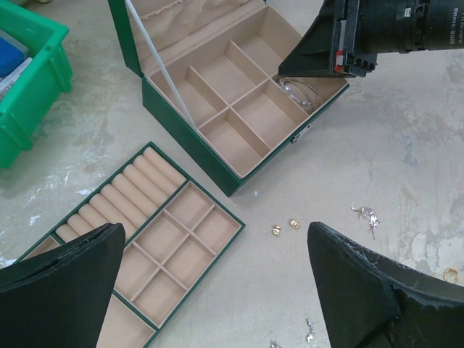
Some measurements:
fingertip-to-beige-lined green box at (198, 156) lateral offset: left 3 cm
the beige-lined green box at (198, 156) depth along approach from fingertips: 20 cm
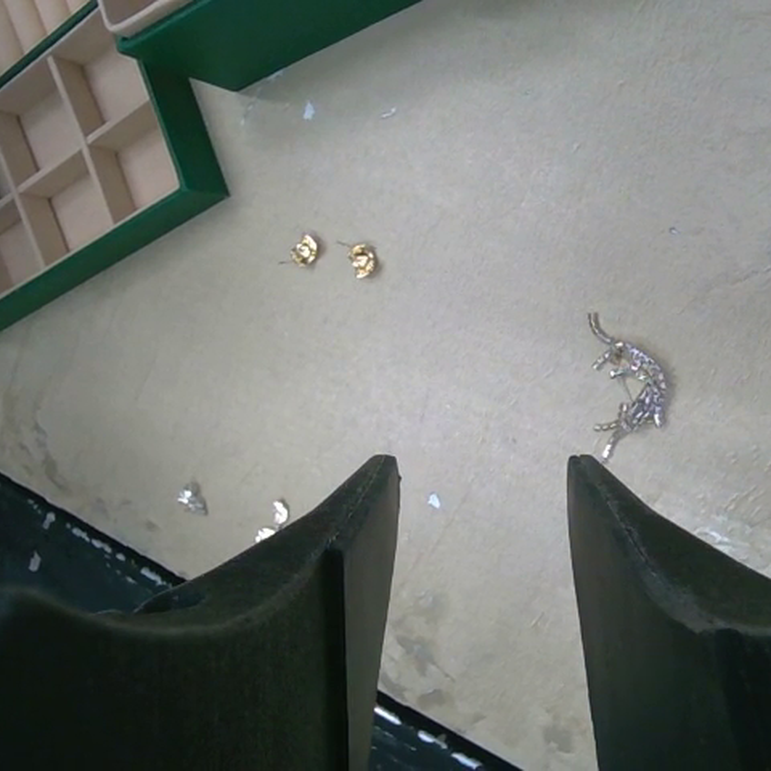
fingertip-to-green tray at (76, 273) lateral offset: left 19 cm
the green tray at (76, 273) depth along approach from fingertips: 17 cm
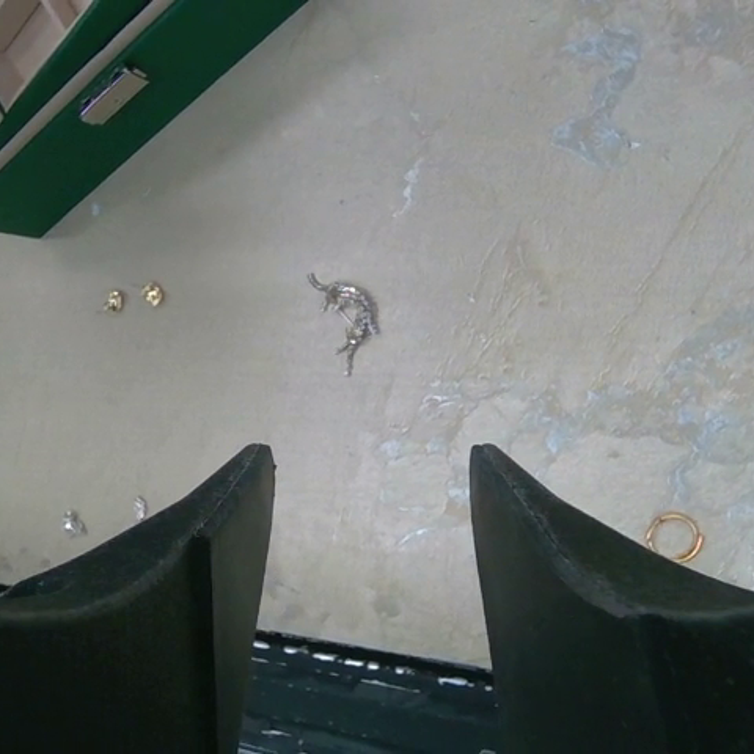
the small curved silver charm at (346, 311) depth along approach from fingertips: 16 cm
